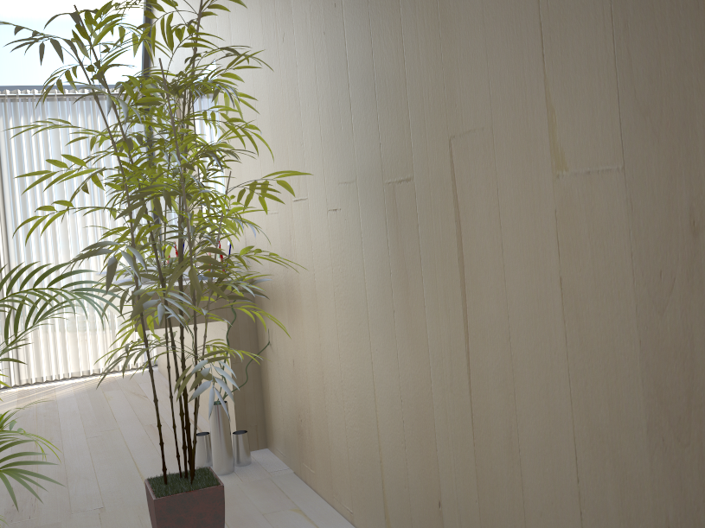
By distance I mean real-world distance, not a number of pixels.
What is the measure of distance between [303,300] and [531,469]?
1385 millimetres

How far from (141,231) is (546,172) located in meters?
1.21

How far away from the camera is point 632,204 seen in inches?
48.4

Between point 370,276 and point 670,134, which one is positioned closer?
point 670,134

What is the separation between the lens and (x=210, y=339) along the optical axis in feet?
12.4

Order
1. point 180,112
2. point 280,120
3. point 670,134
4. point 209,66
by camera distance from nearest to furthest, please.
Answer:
point 670,134 → point 280,120 → point 209,66 → point 180,112

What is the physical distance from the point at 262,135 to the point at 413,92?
1.33 m

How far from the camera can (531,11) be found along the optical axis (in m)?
1.41

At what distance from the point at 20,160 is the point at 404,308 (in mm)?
4216

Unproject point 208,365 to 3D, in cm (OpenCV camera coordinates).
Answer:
(-72, 51, 388)

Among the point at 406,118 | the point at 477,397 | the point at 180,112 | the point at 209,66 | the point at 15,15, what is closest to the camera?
the point at 477,397

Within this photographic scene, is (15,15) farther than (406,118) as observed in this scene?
Yes

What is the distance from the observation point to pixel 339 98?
7.56 ft

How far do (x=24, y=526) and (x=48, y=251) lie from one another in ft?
9.81

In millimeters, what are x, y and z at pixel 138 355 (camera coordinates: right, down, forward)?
(-586, 251, 2109)

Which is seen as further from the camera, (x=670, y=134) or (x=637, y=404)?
(x=637, y=404)

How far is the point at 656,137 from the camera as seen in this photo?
3.83 ft

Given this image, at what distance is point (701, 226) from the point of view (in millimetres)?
1109

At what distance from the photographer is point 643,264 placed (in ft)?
4.02

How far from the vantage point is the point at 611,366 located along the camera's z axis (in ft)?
4.33

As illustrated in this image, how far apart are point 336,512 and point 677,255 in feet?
6.01

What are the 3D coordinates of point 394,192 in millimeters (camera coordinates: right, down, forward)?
(112, -190, 2021)

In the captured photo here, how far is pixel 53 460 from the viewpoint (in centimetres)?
359
